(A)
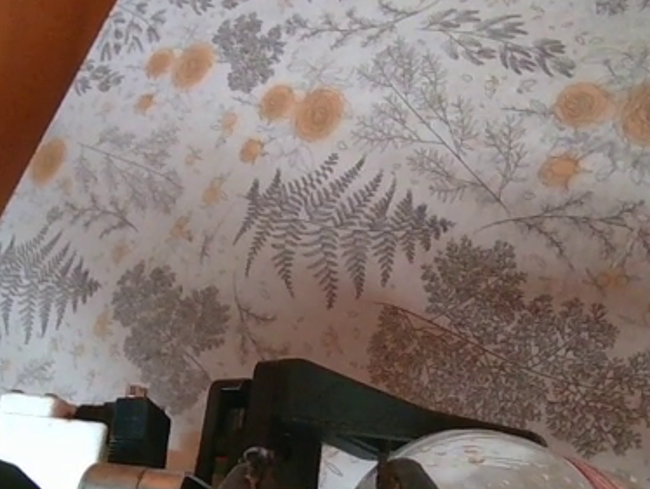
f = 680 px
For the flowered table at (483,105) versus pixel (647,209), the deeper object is the flowered table at (483,105).
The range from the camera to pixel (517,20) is 42 cm.
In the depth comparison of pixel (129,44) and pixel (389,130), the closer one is pixel (389,130).
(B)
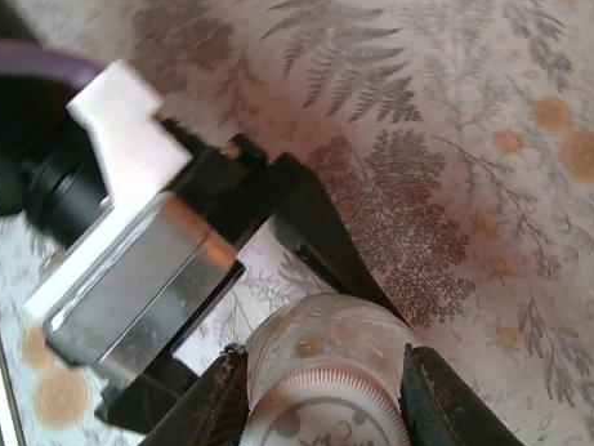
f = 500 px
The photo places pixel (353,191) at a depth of 36 cm.
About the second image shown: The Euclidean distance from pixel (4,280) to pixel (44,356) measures 7 cm.
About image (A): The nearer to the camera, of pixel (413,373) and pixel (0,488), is pixel (0,488).
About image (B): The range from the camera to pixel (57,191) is 18 cm.
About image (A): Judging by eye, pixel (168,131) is 55 cm from the camera.
